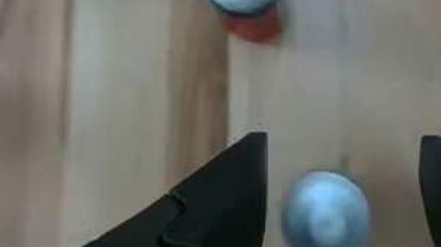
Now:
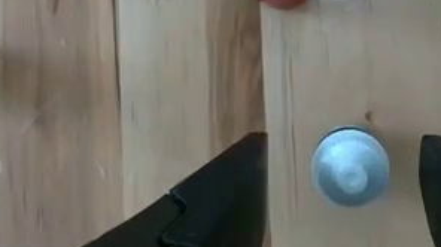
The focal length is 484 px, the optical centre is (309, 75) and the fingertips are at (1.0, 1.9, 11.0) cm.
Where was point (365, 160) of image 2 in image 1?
[342, 205]
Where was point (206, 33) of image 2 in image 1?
[167, 66]
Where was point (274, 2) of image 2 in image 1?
[245, 32]
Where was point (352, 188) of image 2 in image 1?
[326, 238]
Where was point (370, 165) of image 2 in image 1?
[347, 212]
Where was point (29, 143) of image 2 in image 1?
out of view
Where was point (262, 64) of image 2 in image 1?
[229, 102]
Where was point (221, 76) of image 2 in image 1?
[182, 113]
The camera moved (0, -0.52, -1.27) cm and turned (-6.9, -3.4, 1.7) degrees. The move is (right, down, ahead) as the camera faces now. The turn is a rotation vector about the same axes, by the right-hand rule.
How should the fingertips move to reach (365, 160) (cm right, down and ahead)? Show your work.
Same point in image 1: (342, 205)
Lens distortion: small
With the camera's turn undone = (342, 205) rotated by (6.9, 3.4, -1.7) degrees = (373, 143)
Disparity in y = 143 − 160 = -17 px
Pixels from centre = 143 − 75 = 68 px
Depth = (focal length × move down − pixels from centre × move ahead) ÷ disparity = (484 × (-0.52) − 68 × (-1.27)) ÷ (-17) = (-251.68 − (-86.36)) ÷ (-17) = -165.32 ÷ (-17) = 9.7 cm
Right of the camera = (x − centre x) × depth ÷ focal length = (365 − 309) × 9.7 ÷ 484 = 1.1 cm
Down from the camera = (y − centre y) × depth ÷ focal length = (160 − 75) × 9.7 ÷ 484 = 1.7 cm
Offset = (right, down, depth) − fingertips = (1.1, 1.7, 9.7) − (1.0, 1.9, 11.0) = (0.1, -0.2, -1.3) cm
Between the fingers? yes
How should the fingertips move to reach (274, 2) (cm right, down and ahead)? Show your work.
Same point in image 1: (245, 32)
Lens distortion: small
With the camera's turn undone = (245, 32) rotated by (6.9, 3.4, -1.7) degrees = (271, -26)
Disparity in y = -26 − 2 = -28 px
Pixels from centre = -26 − 75 = -101 px
Depth = (focal length × move down − pixels from centre × move ahead) ÷ disparity = (484 × (-0.52) − (-101) × (-1.27)) ÷ (-28) = (-251.68 − 128.27) ÷ (-28) = -379.95 ÷ (-28) = 13.6 cm
Right of the camera = (x − centre x) × depth ÷ focal length = (274 − 309) × 13.6 ÷ 484 = -1.0 cm
Down from the camera = (y − centre y) × depth ÷ focal length = (2 − 75) × 13.6 ÷ 484 = -2.1 cm
Offset = (right, down, depth) − fingertips = (-1.0, -2.1, 13.6) − (1.0, 1.9, 11.0) = (-2.0, -4.0, 2.6) cm
Between the fingers? no
